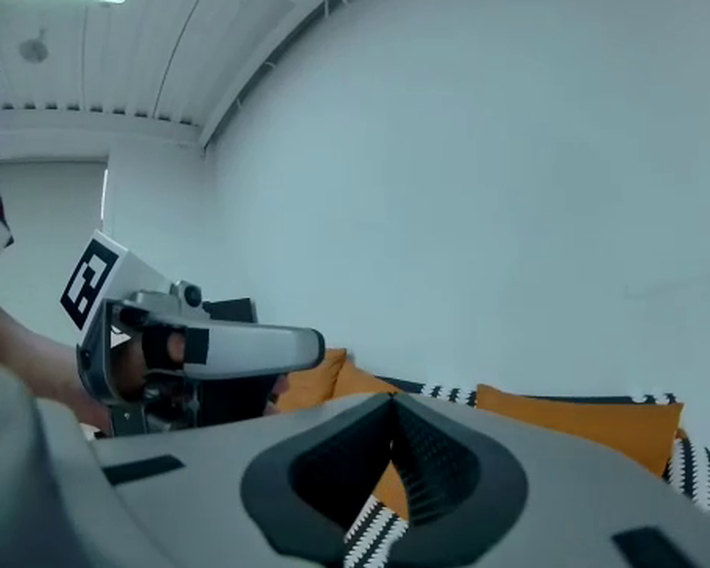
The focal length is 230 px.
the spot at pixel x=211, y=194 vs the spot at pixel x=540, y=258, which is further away spot at pixel x=211, y=194
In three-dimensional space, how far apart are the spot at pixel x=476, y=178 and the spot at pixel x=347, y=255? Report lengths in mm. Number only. 599
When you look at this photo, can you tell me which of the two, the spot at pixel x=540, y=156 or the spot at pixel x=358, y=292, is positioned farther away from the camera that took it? spot at pixel x=358, y=292
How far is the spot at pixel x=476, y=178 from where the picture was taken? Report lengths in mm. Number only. 615
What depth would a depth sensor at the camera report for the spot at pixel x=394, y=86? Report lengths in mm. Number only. 760
